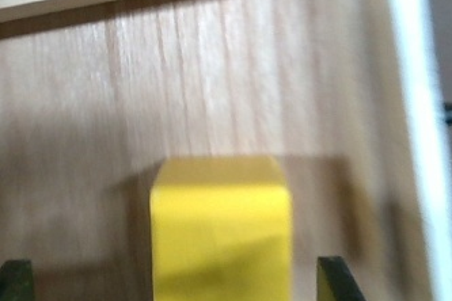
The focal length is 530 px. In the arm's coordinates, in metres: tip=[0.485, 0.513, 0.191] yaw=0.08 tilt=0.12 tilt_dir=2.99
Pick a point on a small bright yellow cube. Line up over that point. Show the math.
Small bright yellow cube: at (220, 209)
Where the gripper would land: (179, 260)
Offset right in the picture ≈ 0.014 m
Offset up in the picture ≈ 0.017 m
Picture right, in the arm's axes = (cos(yaw), sin(yaw)) = (cos(0.08), sin(0.08)) = (0.997, 0.080)
Picture up, in the arm's axes = (-sin(yaw), cos(yaw)) = (-0.080, 0.997)
Move = offset right * picture right + offset up * picture up = 0.014 * (0.997, 0.080) + 0.017 * (-0.080, 0.997) = (0.013, 0.018) m
Target = tip + move = (0.485, 0.513) + (0.013, 0.018) = (0.498, 0.531) m
Distance to move = sqrt(0.013^2 + 0.018^2) = 0.022 m
Lined up already (within 0.02 m)? 0.022 >= 0.02, so no
